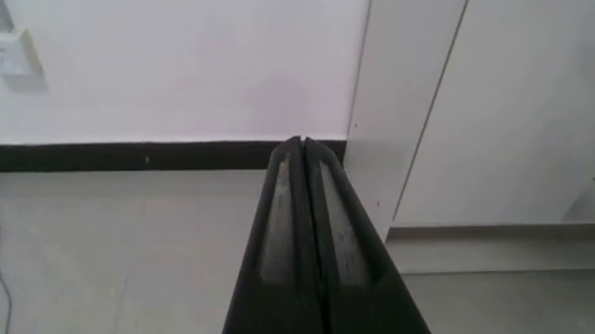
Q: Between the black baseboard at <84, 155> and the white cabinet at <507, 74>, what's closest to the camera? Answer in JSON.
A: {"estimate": "white cabinet"}
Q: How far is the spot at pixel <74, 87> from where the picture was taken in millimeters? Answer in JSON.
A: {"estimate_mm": 640}
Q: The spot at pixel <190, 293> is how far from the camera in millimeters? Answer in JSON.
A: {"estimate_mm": 626}
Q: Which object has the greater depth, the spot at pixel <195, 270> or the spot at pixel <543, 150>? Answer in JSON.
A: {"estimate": "spot at pixel <195, 270>"}
